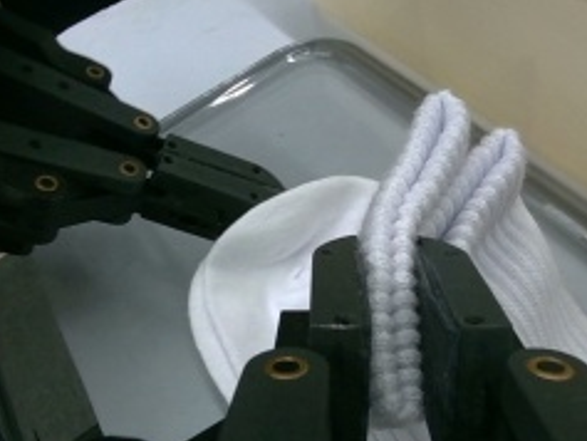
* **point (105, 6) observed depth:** 37.7 cm.
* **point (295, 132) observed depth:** 24.1 cm.
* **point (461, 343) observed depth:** 7.0 cm.
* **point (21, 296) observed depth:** 22.1 cm.
